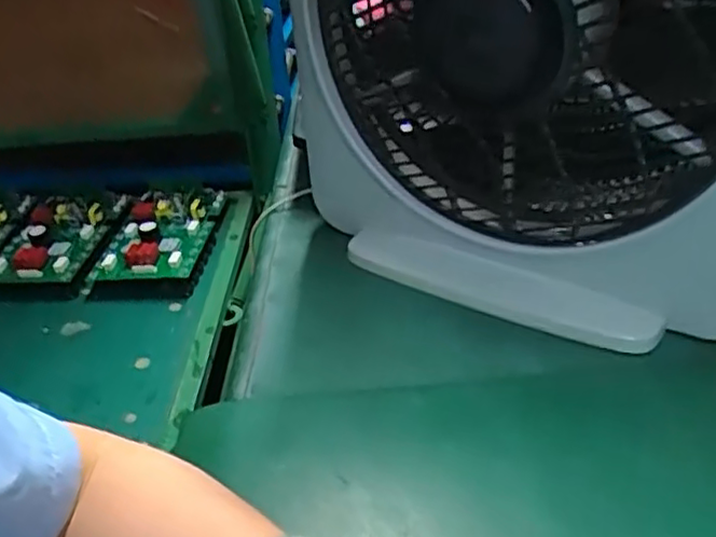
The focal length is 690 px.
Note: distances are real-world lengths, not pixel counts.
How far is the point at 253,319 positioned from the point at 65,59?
48.4 cm

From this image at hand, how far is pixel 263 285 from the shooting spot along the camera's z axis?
56.4 cm

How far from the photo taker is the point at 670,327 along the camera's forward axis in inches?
19.98

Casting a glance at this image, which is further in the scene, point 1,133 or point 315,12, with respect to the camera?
point 1,133

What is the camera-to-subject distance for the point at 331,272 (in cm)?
59.7

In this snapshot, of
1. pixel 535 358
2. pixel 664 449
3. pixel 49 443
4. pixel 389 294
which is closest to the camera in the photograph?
pixel 49 443

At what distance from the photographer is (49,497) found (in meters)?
0.322

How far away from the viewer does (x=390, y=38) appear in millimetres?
522

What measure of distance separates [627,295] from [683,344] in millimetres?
49

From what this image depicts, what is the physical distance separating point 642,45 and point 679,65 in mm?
66

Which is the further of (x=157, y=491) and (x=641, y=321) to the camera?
(x=641, y=321)

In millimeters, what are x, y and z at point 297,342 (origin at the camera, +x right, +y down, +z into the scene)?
(-45, 55, 512)

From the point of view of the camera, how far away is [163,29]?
77.1 cm

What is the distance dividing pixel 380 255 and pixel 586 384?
0.197m

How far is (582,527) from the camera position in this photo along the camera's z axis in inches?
15.29

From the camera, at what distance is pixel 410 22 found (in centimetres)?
49.1

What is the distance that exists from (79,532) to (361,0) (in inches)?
17.40

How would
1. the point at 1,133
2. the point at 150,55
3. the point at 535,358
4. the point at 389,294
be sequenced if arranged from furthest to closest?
1. the point at 1,133
2. the point at 150,55
3. the point at 389,294
4. the point at 535,358

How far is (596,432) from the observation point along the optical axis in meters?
0.430

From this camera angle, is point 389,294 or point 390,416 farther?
point 389,294

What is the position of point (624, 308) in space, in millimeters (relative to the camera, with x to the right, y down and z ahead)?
(192, 29, 511)

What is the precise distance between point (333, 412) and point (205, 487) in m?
0.124

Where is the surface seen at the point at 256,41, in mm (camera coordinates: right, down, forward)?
(-120, -267, 809)
